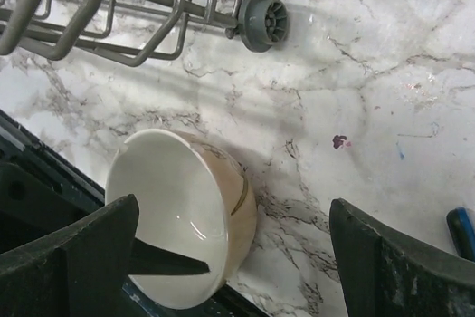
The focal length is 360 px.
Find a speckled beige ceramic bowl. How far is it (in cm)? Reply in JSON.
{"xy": [193, 192], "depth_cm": 27.6}
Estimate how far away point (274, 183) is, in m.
0.25
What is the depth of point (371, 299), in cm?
10.0
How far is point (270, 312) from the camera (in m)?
0.26
